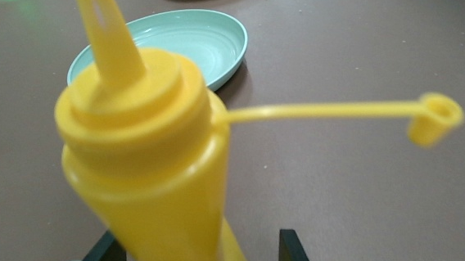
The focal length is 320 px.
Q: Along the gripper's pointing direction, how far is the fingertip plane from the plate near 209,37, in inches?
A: roughly 9.5 in
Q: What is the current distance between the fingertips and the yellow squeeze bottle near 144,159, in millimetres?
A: roughly 110 mm
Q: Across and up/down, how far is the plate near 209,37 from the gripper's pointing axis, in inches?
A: left by 0.2 in; up by 5.5 in
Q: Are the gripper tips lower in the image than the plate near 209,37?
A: yes
